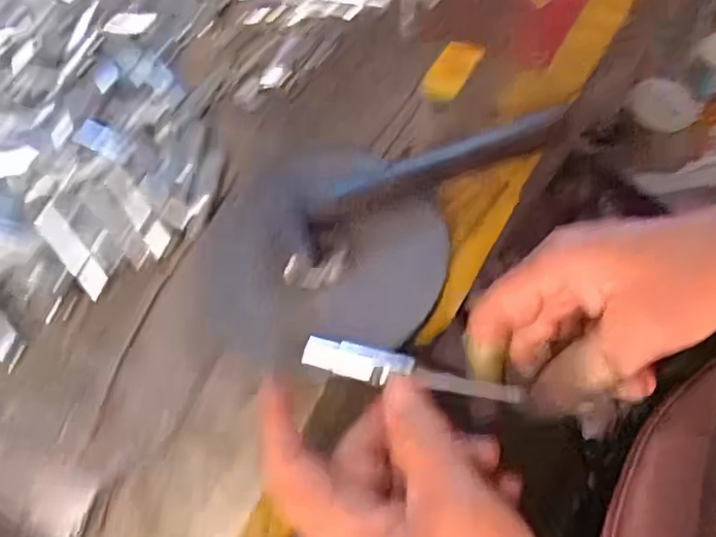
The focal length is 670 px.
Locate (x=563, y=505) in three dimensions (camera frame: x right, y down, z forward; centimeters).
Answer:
(14.8, 17.1, 47.7)

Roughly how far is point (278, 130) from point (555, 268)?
0.20 m

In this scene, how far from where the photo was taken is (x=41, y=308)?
1.151ft

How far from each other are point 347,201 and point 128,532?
0.607 ft

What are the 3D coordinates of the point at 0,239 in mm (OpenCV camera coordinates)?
(-180, -15, 353)

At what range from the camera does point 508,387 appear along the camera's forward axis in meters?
0.30

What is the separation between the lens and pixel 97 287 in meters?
0.36

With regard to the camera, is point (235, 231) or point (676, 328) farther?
point (235, 231)

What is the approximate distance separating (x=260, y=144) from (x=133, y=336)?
0.437 ft

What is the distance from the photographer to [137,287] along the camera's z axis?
1.175 feet

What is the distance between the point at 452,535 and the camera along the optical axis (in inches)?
9.42

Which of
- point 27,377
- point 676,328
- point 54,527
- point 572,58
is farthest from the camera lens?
point 572,58

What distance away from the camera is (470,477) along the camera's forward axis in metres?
0.26

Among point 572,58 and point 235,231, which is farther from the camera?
point 572,58

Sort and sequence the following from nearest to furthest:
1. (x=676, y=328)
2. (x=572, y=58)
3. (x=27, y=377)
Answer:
(x=676, y=328)
(x=27, y=377)
(x=572, y=58)

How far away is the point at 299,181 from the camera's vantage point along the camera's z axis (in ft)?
1.22

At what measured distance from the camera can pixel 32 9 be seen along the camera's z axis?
1.400 feet

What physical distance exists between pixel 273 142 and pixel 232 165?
0.094ft

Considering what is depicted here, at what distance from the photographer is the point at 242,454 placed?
0.31m

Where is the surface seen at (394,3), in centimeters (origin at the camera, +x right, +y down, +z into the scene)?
(2.5, -18.1, 45.3)

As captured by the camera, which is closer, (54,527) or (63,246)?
(54,527)

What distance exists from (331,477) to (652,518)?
207mm

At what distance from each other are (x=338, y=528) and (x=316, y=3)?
13.75 inches
